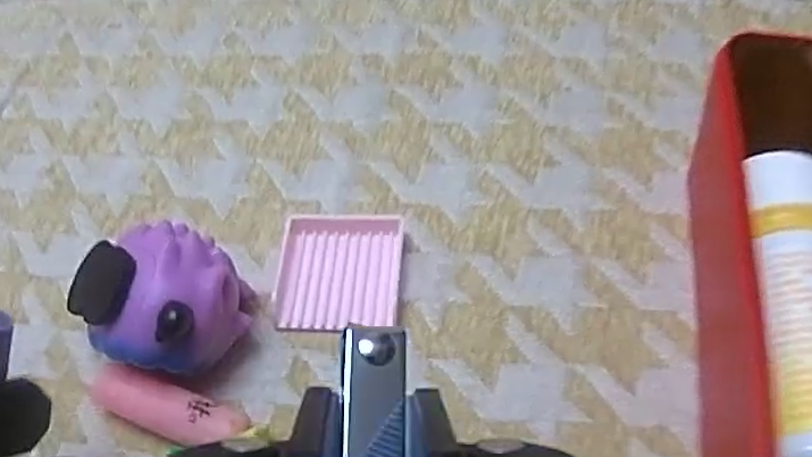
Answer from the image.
1. How wide should I open the fingers to get around the toy at pixel (x=162, y=299)?
A) 5.2 centimeters
B) 11.1 centimeters
A) 5.2 centimeters
2. What's the depth of the toy at pixel (x=162, y=299) in this frame?
A) 50.2 centimeters
B) 103.3 centimeters
C) 24.4 centimeters
D) 212.8 centimeters
C) 24.4 centimeters
